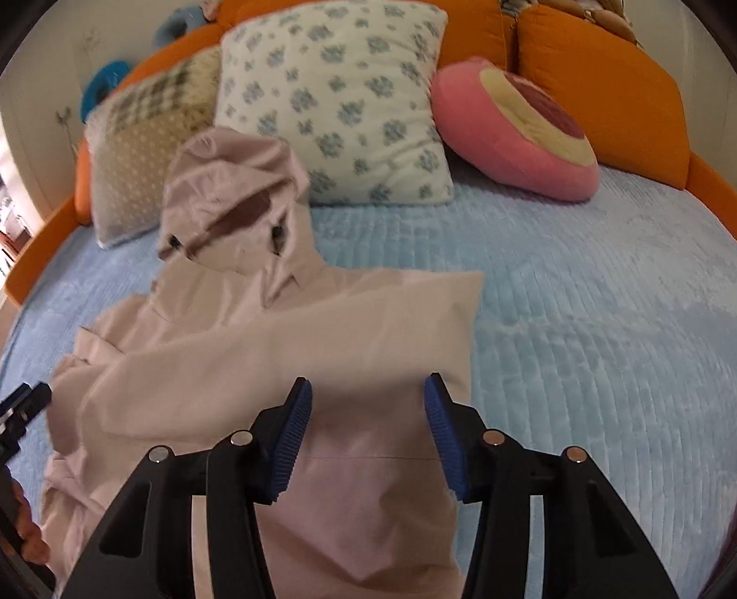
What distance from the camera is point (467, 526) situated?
12.0cm

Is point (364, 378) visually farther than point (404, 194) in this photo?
No

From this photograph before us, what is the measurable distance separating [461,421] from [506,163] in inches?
15.93

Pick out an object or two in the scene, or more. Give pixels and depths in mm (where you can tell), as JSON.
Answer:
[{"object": "orange headboard", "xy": [602, 72]}, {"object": "white floral pillow", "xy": [337, 96], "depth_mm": 322}, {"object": "pink round cushion", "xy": [517, 129], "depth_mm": 323}]

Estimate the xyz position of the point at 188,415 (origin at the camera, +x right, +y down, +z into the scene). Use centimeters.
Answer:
(-9.8, 6.3, 12.7)

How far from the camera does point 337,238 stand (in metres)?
0.364

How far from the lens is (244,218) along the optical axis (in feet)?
1.192

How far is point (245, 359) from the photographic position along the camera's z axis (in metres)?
0.133

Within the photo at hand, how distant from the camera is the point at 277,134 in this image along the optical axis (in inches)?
13.84

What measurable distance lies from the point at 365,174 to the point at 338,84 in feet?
0.454

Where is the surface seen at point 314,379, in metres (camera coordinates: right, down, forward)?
(-0.025, 0.036, 0.128)

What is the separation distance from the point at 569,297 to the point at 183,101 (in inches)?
26.46

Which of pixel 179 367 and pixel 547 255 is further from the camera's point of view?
pixel 547 255

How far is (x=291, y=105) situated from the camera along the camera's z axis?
0.330m

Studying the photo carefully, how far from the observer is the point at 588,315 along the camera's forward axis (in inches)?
9.43

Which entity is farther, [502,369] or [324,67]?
[324,67]

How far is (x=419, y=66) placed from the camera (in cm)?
32.4

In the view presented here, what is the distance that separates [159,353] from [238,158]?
292 mm
